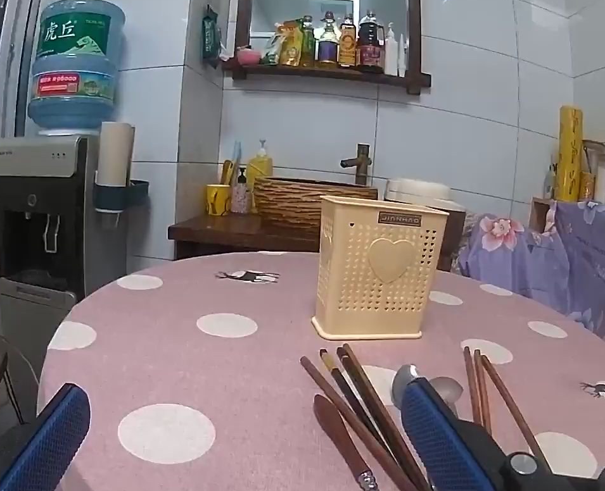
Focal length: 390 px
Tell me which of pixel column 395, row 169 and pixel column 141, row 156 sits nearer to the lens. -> pixel column 141, row 156
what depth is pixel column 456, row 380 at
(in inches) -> 14.1in
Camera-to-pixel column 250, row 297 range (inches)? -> 21.2in
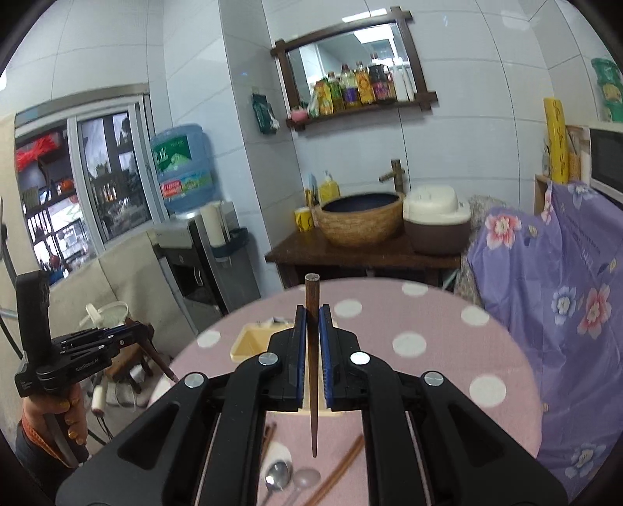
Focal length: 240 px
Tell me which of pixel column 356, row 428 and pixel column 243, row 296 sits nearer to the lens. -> pixel column 356, row 428
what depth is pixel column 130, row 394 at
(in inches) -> 19.1in
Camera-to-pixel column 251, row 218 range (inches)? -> 41.9in
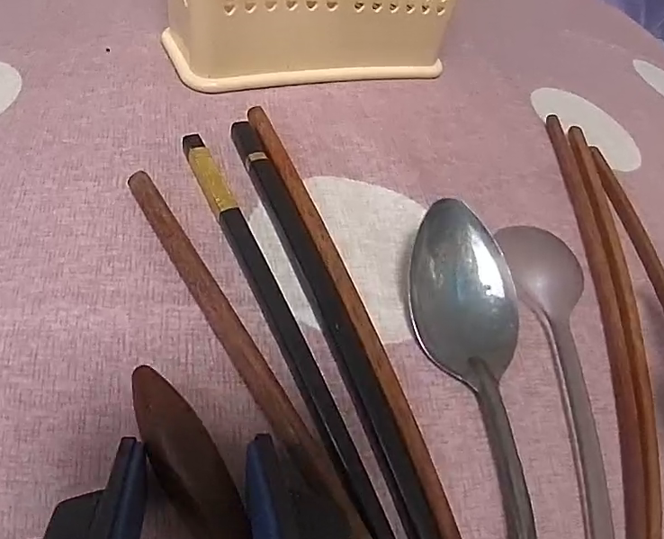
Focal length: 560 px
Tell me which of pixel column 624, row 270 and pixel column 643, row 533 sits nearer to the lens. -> pixel column 643, row 533
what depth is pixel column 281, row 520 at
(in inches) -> 3.4in
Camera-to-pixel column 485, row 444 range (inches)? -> 5.6in
